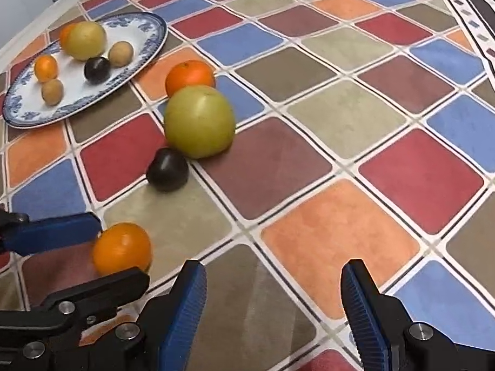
1. Assuming identical actual sizes, which would cover more pixels: the tangerine seen at (45, 66) or the orange seen at (122, 246)?
The orange.
2. Which way does the blue-and-white plate seen at (144, 29) travel if it's shoved outward, away from the photo's middle, left or right?
Left.
3. If a horizontal line swept up the image from its bottom edge, which would it touch first, the tangerine seen at (45, 66) or the orange seen at (122, 246)?
The orange.
4. Suppose the dark fruit seen at (167, 170) and the tangerine seen at (45, 66) swapped spots. In the image, which side of the tangerine seen at (45, 66) would the dark fruit seen at (167, 170) then be on: left or right?
Left.
5. If someone wrongly assumed the tangerine seen at (45, 66) and the dark fruit seen at (167, 170) were equally far from the camera, would they overestimate or underestimate how big the dark fruit seen at (167, 170) is compared with the tangerine seen at (45, 66)?
Overestimate.
6. In a Ken Burns effect going from the orange seen at (122, 246) to the tangerine seen at (45, 66), does the view drift right or left?
Left.
